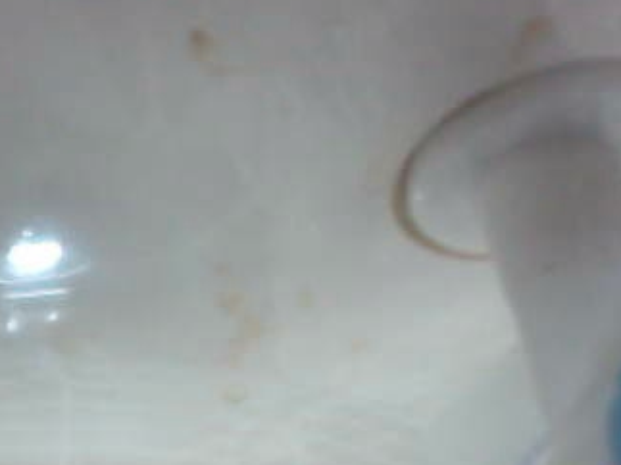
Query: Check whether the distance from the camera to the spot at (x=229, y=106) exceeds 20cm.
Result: Nope
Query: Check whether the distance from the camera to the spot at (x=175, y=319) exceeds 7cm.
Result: Yep
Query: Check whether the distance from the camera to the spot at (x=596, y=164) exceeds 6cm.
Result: Yep
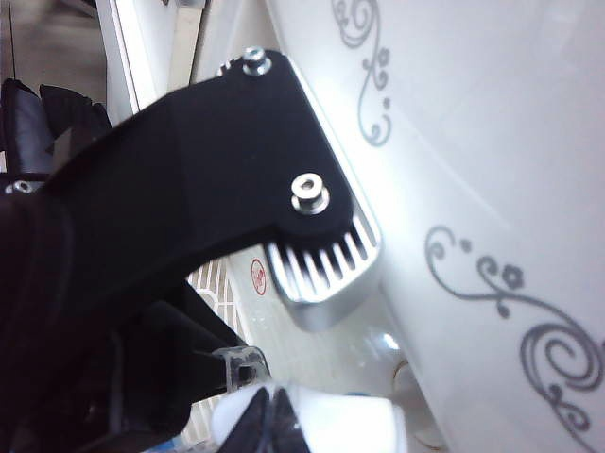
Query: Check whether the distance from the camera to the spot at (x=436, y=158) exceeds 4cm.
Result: Yep
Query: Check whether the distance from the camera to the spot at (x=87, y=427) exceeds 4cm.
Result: Yep
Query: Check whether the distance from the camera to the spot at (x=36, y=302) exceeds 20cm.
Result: Nope
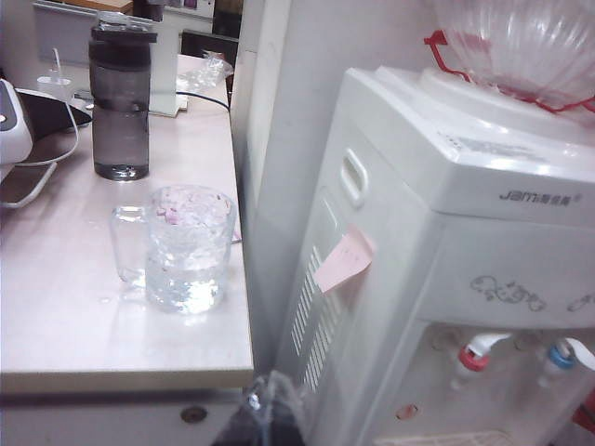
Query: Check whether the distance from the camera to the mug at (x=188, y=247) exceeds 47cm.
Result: Nope
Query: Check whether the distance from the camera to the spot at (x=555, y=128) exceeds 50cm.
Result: Nope
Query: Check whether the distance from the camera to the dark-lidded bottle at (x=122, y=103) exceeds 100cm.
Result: Nope
